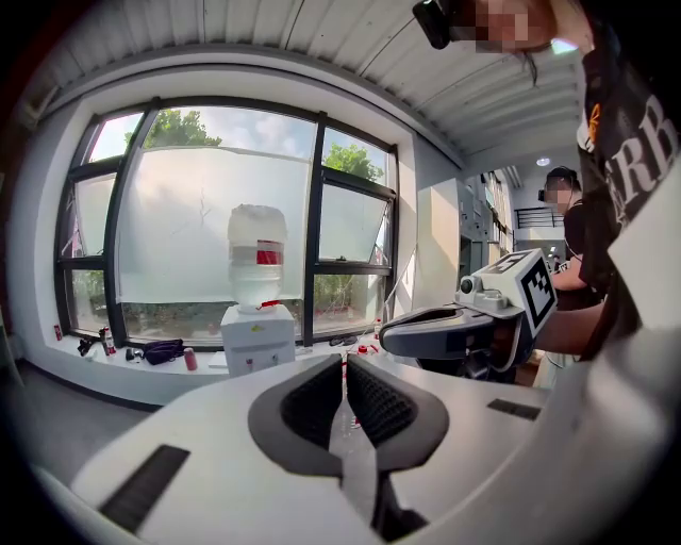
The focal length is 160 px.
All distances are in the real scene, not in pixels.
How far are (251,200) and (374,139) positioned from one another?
151.7 centimetres

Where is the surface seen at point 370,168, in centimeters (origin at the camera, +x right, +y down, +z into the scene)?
(30.8, -120.6, 160.7)

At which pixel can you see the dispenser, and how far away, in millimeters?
(255, 339), 591 millimeters

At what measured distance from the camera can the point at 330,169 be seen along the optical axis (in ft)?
4.246

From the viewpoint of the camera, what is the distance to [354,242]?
1.609 meters

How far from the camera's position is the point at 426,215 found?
1.351 m

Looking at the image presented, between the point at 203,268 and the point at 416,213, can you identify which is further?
the point at 416,213

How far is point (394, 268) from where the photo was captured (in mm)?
1697

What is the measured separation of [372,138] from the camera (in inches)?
59.68

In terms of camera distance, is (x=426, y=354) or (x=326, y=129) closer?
(x=426, y=354)

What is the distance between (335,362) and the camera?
0.315 ft

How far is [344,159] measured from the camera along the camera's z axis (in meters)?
1.439

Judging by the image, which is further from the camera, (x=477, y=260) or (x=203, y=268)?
(x=477, y=260)

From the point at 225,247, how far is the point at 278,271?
0.736m

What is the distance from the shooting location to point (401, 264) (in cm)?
162.4

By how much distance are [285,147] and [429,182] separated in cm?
151.5

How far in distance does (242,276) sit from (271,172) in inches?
41.30

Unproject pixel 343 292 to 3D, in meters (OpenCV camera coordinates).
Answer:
(-0.003, 0.169, 1.608)
